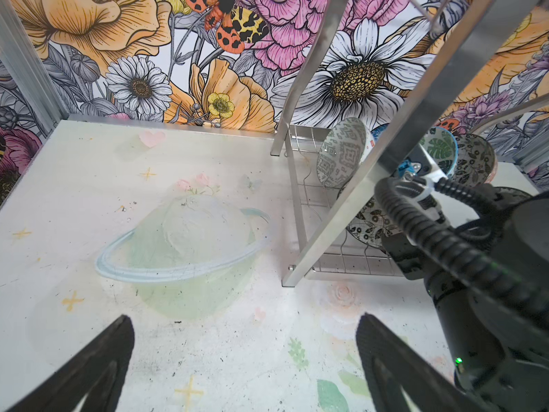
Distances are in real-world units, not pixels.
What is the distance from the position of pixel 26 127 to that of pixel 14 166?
8.0 cm

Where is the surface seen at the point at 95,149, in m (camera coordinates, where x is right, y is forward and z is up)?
(-0.349, 0.409, 0.102)

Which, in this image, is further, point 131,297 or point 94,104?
point 94,104

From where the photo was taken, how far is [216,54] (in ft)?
1.37

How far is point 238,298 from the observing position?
1.095ft

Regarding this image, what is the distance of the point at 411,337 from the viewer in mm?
366

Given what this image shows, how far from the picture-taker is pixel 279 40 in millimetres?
415

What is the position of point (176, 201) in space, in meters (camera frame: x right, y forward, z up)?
(-0.175, 0.393, 0.009)

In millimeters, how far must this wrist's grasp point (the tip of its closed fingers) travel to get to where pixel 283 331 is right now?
258

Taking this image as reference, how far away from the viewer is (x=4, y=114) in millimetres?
347

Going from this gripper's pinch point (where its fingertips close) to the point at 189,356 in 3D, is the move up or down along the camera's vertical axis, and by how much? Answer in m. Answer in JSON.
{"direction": "down", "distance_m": 0.127}

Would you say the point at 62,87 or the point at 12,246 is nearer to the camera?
the point at 12,246

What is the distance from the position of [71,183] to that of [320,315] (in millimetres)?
455

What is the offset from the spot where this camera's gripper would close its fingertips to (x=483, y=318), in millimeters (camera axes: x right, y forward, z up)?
(130, 55, -12)

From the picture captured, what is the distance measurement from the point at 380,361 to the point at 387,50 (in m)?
0.52

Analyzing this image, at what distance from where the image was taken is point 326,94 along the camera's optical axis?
0.51 m

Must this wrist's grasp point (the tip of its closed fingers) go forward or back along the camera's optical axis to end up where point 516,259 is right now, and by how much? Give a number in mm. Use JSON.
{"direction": "forward", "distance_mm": 32}

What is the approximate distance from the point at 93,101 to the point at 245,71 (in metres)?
0.34

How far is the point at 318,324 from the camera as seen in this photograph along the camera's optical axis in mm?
343

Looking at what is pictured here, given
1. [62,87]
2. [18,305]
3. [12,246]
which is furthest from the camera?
[62,87]

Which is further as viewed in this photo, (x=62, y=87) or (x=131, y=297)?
(x=62, y=87)

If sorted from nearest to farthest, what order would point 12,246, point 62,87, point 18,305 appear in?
point 18,305 < point 12,246 < point 62,87

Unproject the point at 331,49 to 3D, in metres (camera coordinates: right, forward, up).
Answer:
(0.104, 0.440, 0.274)

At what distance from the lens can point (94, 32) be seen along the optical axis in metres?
0.36

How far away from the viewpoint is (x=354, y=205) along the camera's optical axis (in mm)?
205

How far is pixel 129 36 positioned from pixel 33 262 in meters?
0.38

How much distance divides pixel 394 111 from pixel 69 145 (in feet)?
2.29
